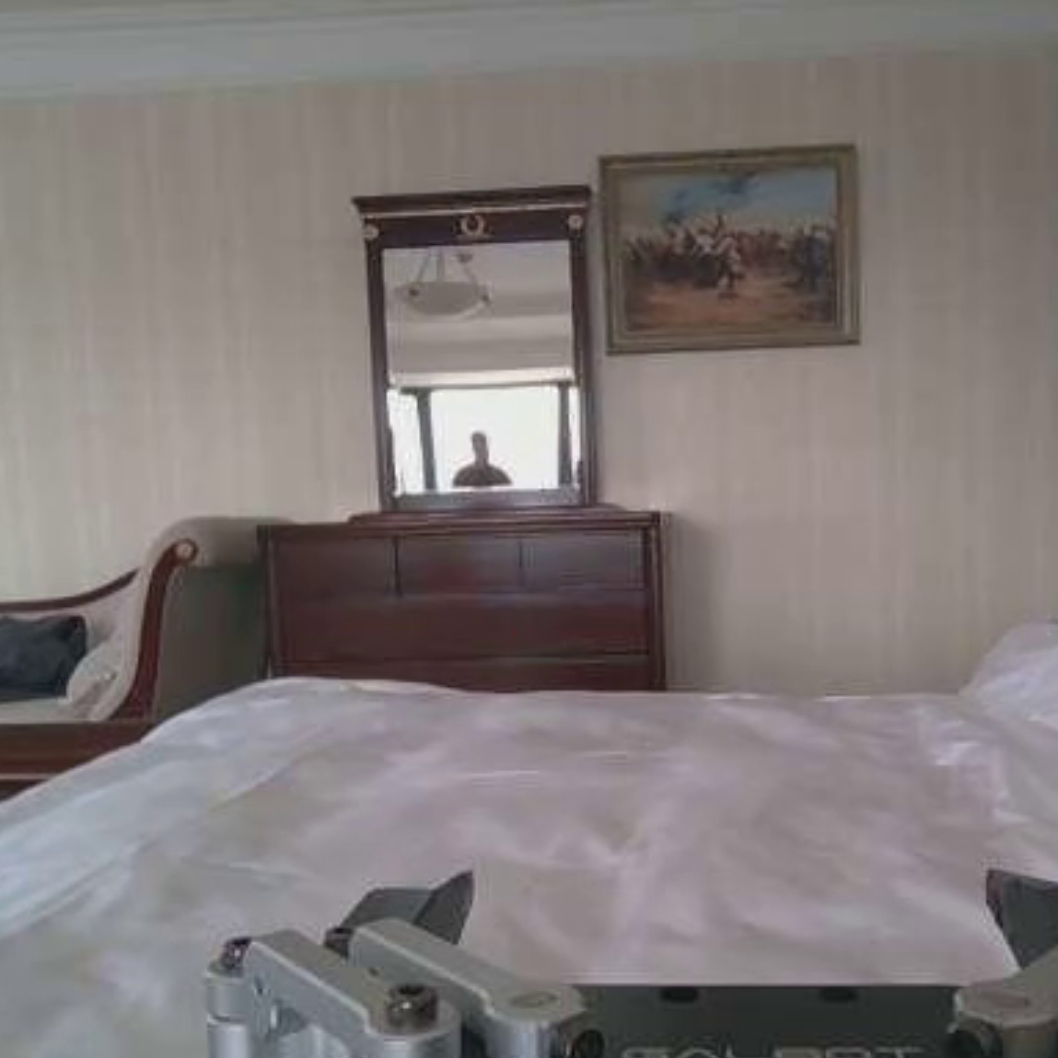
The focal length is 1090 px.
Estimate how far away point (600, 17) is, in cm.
335.2
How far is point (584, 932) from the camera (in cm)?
68.8
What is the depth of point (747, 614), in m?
3.56
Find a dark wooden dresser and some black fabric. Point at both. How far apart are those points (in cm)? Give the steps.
Dark wooden dresser: at (476, 600), depth ≈ 309.5 cm
Black fabric: at (15, 656), depth ≈ 308.6 cm
Gap in the image plane ≈ 134.0 cm
Depth gap = 309.5 - 308.6 = 0.9 cm
Straight-line distance = √(gap in the image plane² + depth gap²) = √(134.0² + 0.9²) = 134.0 cm
